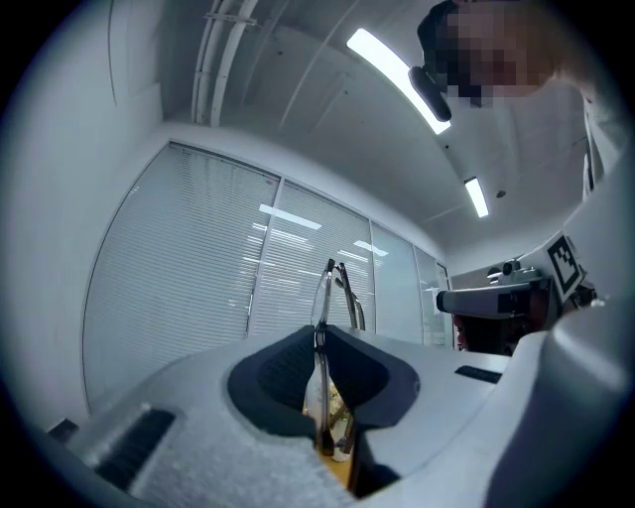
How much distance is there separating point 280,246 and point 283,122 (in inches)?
55.52

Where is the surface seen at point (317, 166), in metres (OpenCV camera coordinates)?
(-0.001, -0.995, 1.560)

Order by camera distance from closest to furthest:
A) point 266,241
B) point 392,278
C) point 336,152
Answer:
point 266,241
point 392,278
point 336,152

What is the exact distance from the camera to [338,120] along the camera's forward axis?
1.647 m

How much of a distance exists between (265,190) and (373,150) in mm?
1850

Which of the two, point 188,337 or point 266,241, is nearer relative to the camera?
point 188,337

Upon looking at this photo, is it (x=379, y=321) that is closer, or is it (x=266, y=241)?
(x=266, y=241)

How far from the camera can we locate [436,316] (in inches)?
80.73

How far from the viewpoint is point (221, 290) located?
2.556 feet

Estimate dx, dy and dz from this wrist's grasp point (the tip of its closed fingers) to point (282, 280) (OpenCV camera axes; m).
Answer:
(-0.250, 0.126, 0.879)

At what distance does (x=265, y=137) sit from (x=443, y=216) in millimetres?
3690

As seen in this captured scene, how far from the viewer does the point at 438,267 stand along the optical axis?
267.6cm

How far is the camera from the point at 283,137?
4.702 feet

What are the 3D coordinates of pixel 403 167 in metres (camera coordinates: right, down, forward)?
(1.416, -1.443, 2.098)

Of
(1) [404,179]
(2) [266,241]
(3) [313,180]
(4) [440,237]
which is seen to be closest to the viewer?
(2) [266,241]

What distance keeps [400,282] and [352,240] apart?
2.817ft

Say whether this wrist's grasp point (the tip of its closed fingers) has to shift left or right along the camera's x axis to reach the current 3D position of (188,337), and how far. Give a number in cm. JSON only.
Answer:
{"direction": "left", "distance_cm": 71.3}

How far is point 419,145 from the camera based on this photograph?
1741 millimetres

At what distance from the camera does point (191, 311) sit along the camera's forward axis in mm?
655

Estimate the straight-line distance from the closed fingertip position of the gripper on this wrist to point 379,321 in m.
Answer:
1.478

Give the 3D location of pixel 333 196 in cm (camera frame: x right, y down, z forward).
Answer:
(16.2, -58.7, 148.4)

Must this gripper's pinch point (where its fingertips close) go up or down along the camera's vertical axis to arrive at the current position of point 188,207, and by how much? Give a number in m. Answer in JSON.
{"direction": "up", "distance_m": 0.356}

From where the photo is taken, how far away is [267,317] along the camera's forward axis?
86.4 cm

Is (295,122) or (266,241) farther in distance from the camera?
(295,122)

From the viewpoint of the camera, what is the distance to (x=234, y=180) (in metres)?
1.016

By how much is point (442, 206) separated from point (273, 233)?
11.284ft

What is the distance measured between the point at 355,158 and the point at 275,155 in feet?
4.438
